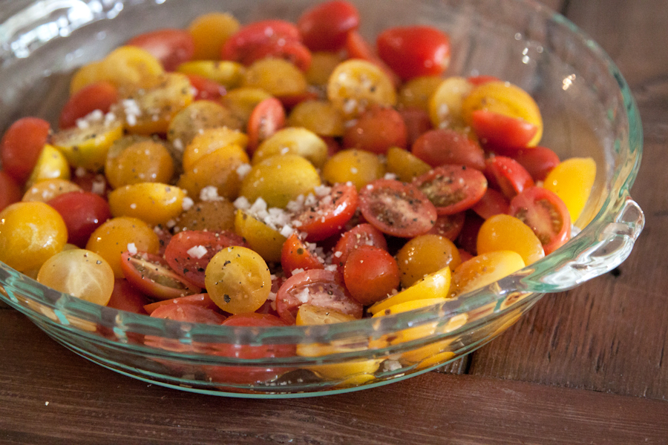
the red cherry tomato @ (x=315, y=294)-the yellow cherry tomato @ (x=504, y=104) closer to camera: the red cherry tomato
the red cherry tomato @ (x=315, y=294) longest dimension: 2.9 cm
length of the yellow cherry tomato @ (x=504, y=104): 3.2 cm
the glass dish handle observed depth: 27.9 cm
